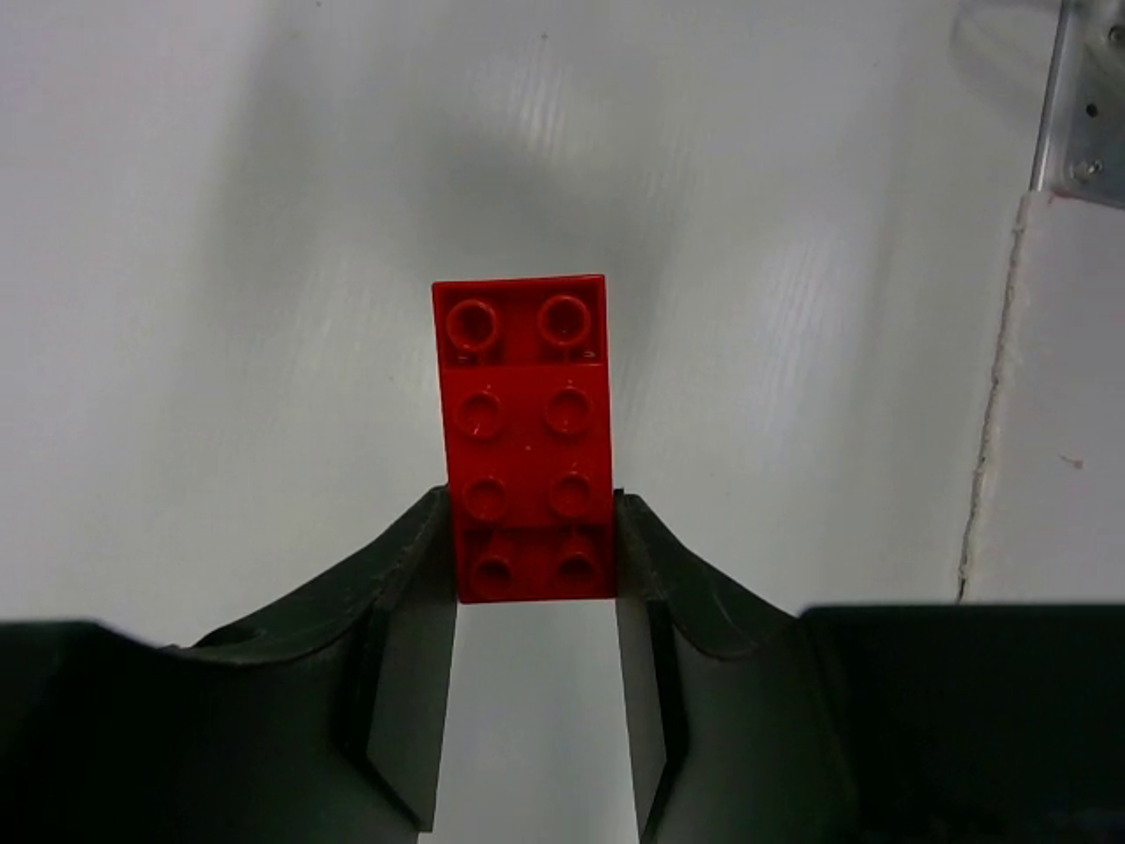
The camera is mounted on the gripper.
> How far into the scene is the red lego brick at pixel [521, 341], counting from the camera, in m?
0.128 m
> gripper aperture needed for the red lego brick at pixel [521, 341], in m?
0.030 m
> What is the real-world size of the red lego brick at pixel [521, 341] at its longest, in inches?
2.4 in
